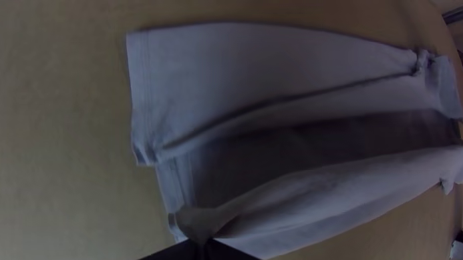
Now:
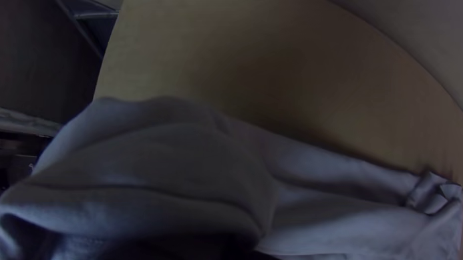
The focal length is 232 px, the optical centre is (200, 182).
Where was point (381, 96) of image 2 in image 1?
out of view
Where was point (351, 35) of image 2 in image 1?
out of view
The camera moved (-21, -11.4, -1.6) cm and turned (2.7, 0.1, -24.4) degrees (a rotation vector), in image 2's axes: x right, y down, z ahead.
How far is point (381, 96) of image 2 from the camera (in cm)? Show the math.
In image 1: out of view, so can't triangulate
Depth ≈ 20.1 cm
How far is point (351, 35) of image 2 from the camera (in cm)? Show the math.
In image 1: out of view, so can't triangulate
Depth ≈ 19.2 cm
